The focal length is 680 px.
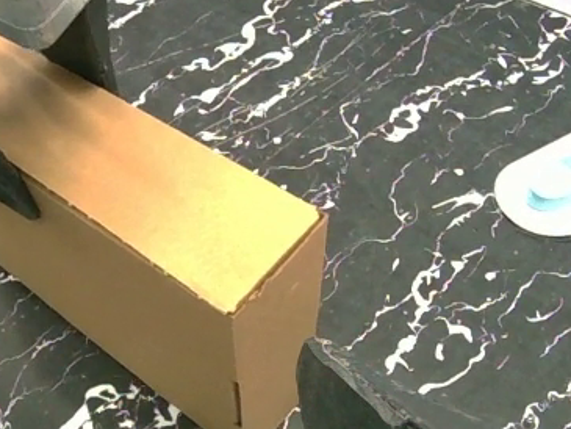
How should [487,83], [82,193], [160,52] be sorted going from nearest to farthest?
1. [82,193]
2. [487,83]
3. [160,52]

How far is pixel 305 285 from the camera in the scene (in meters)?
0.31

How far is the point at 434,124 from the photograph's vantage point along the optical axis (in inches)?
22.24

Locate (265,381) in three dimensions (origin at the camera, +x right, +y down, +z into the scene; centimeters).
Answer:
(-1.1, 8.2, 33.3)

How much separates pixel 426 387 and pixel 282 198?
0.663ft

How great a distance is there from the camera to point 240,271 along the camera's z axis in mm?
264

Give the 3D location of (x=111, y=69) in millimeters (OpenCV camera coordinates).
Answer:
(-84, -70, 322)

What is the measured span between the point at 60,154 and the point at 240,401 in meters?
0.14

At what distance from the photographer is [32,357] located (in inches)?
17.17

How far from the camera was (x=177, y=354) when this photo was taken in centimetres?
32.9

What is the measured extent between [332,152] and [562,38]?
0.724 ft

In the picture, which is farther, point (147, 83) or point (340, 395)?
point (147, 83)

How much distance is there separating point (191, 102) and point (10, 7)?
0.40m

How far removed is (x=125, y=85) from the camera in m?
0.60

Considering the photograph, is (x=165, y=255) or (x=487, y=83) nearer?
(x=165, y=255)

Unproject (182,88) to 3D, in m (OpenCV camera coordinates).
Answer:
(-0.092, -0.110, 0.600)

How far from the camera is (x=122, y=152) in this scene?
298 millimetres

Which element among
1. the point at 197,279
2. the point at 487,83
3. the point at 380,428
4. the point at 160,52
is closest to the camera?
the point at 380,428

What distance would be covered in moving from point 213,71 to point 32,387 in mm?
323

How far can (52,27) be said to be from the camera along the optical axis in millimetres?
197

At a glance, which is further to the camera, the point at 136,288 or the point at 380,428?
the point at 136,288

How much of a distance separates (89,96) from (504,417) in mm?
297

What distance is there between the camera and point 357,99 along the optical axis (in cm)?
58.4
